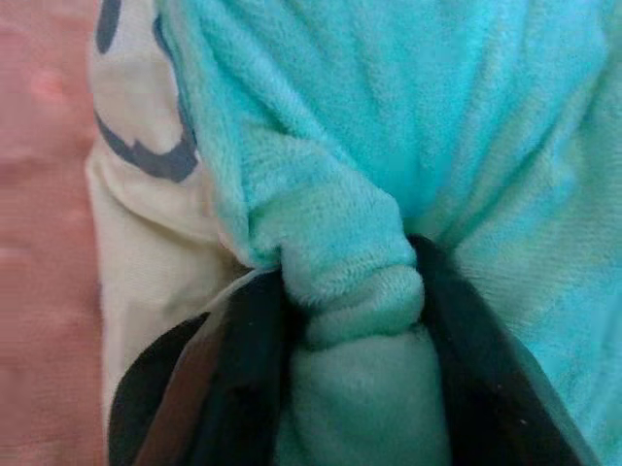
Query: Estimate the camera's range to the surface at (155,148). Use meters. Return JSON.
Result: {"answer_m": 0.100}
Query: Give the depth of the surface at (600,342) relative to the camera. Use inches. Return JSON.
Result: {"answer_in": 3.2}
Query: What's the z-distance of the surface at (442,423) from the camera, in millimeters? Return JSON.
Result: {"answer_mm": 65}
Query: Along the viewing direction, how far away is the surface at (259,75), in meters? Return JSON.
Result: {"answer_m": 0.074}
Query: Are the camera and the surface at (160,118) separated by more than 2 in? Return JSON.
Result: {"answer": true}
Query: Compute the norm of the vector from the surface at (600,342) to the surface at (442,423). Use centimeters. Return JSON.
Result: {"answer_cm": 4.4}
